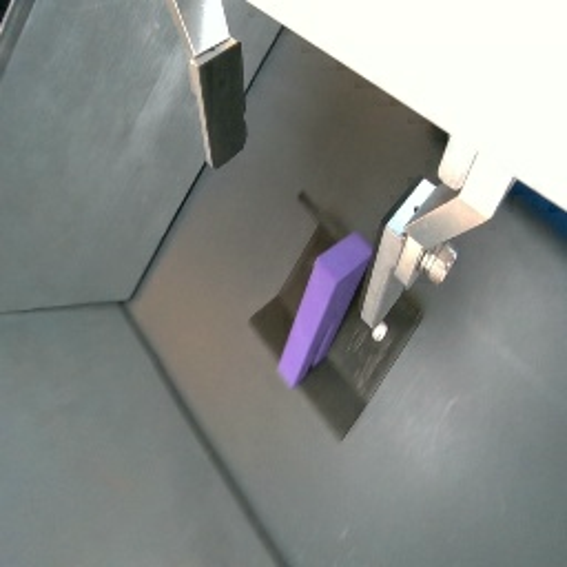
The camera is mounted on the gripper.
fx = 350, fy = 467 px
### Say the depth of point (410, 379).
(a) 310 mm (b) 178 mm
a

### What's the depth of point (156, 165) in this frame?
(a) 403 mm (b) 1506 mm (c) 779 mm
a

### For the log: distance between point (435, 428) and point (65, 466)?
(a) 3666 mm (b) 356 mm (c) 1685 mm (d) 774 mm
b

